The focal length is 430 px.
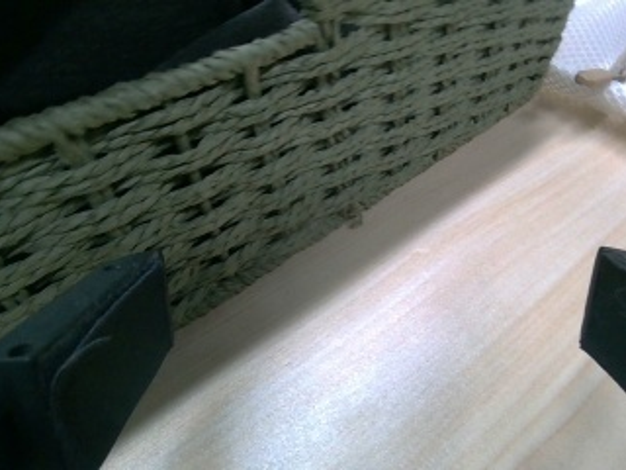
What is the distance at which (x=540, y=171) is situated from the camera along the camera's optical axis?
0.188 metres

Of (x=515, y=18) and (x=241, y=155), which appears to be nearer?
(x=241, y=155)

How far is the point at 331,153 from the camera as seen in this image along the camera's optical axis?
5.60 inches

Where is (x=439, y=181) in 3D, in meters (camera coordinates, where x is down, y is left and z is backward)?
(-0.024, -0.055, -0.183)

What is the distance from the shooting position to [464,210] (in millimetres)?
172

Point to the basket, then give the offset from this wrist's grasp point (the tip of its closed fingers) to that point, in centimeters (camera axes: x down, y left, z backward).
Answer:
[214, 177], offset (-2.3, 4.2, -0.4)

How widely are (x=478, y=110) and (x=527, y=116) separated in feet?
0.148

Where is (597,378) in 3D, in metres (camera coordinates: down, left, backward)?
(0.045, -0.089, -0.127)

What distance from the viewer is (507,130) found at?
0.208 meters

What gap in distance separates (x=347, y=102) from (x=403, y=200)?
0.187 feet

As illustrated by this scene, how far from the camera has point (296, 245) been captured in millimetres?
158

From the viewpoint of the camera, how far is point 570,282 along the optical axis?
0.489ft

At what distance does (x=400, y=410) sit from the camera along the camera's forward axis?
4.79 inches

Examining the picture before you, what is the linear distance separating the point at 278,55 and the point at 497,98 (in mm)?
131

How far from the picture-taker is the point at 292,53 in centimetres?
11.3

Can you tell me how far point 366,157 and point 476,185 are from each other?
0.058 metres

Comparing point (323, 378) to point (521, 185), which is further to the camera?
point (521, 185)
